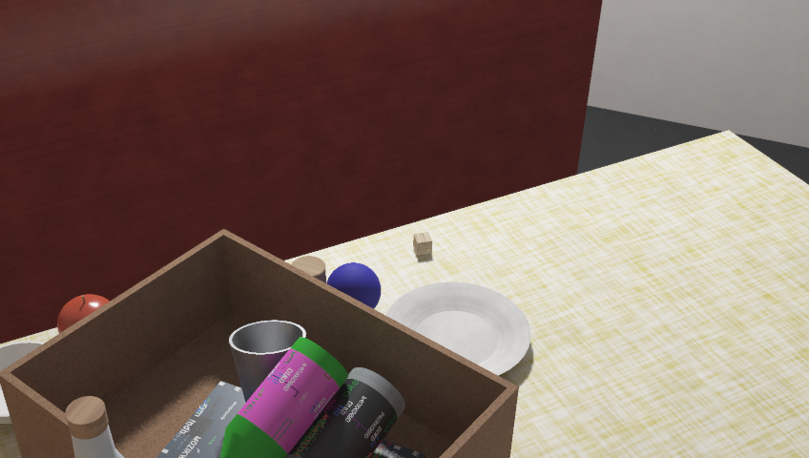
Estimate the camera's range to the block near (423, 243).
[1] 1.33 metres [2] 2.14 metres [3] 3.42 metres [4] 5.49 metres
[1]

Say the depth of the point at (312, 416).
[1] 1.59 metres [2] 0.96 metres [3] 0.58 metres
[2]

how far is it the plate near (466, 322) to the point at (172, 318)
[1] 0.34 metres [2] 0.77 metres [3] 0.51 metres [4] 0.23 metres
[1]

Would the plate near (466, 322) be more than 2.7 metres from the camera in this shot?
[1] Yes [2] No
[2]

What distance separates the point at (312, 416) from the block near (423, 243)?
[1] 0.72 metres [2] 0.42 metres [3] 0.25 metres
[2]

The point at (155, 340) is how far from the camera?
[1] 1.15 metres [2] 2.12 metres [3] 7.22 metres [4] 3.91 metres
[1]

